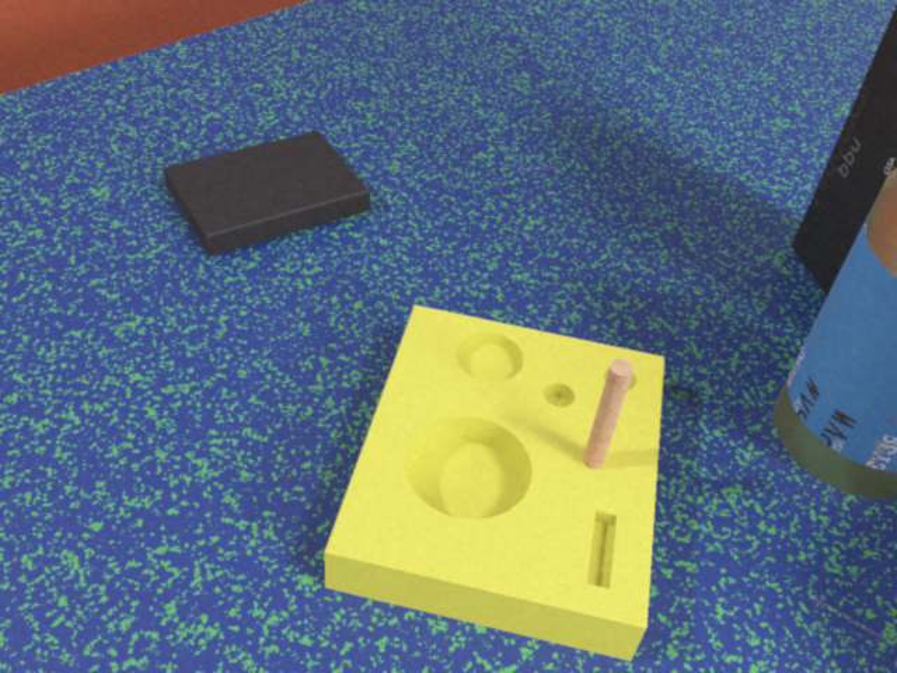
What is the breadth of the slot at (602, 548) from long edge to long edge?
about 6 mm
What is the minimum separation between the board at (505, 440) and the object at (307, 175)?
about 75 mm
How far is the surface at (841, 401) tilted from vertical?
about 0°
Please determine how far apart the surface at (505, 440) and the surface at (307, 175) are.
about 157 mm
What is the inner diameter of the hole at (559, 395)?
about 10 mm
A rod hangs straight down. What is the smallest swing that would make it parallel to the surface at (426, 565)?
about 89°
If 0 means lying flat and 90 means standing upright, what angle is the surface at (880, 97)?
about 90°
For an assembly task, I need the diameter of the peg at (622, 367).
about 6 mm
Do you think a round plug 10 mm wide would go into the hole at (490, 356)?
yep
